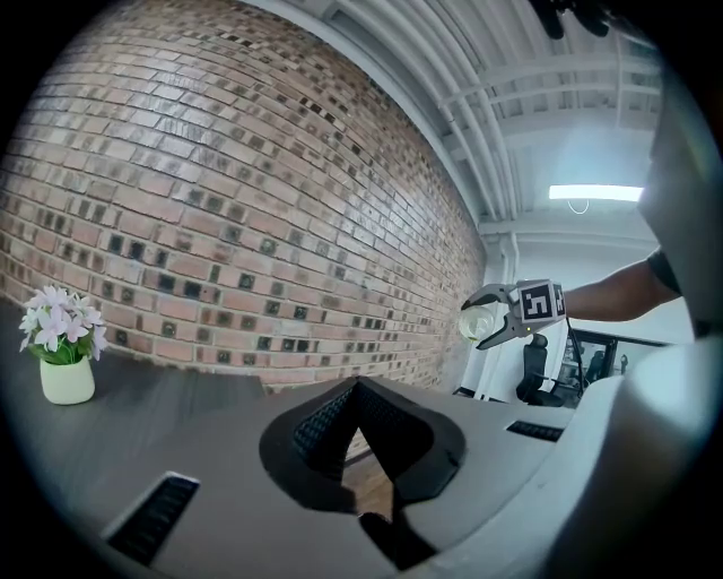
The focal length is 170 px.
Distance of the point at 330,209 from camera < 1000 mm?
Yes

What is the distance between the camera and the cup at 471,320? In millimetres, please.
335

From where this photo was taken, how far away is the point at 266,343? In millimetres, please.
497

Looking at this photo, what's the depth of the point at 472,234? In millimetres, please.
1811

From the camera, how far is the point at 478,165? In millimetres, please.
1243

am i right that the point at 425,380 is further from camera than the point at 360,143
Yes

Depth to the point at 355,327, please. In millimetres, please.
738

